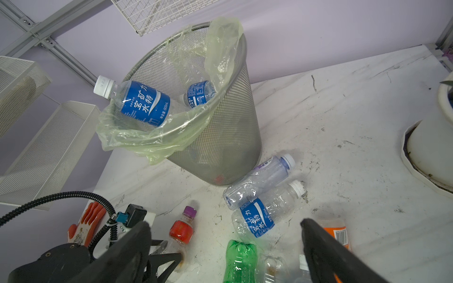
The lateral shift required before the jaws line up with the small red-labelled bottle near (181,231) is 3.7in to the left.
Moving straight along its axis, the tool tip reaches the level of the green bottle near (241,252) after 4.6in.
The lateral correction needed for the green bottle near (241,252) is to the right.
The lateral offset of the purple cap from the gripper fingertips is 3.3in to the left.
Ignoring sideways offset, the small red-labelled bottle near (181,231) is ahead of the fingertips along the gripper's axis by 6.9in.
